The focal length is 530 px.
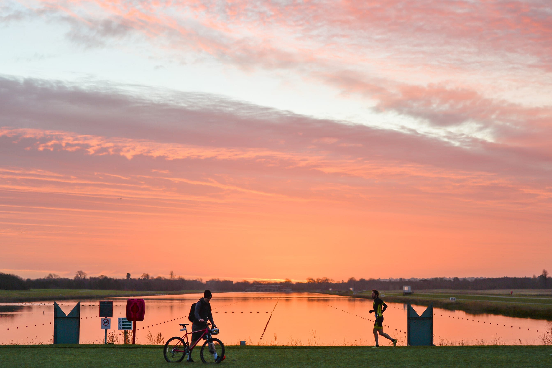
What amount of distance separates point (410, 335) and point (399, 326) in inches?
1363

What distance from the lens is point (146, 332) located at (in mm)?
45031

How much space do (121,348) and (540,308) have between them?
61396mm

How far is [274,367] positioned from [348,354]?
3979 millimetres

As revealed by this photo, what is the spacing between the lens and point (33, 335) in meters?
43.7

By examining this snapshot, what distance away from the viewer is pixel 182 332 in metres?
45.7

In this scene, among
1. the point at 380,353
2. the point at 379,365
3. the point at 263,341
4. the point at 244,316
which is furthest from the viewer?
the point at 244,316

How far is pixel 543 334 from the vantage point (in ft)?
144

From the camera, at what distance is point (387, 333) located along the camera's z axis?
154 ft

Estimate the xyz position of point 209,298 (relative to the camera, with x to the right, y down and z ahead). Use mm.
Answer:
(-1918, 3301, 15227)

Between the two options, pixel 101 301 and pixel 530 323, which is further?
pixel 530 323

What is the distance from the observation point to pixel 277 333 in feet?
152

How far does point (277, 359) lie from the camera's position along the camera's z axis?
16891mm

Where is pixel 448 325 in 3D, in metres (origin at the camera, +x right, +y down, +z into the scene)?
(18.52, 15.16, 56.62)

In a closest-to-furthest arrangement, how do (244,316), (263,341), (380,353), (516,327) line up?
(380,353) < (263,341) < (516,327) < (244,316)

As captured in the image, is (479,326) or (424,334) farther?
(479,326)

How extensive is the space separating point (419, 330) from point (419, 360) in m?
4.87

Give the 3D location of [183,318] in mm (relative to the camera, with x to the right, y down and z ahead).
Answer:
(-11610, 16871, 66500)

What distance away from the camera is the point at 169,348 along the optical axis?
1602 cm

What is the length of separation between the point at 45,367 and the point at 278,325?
42889 millimetres

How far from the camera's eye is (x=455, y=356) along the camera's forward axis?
17156 millimetres

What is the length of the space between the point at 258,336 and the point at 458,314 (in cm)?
4325
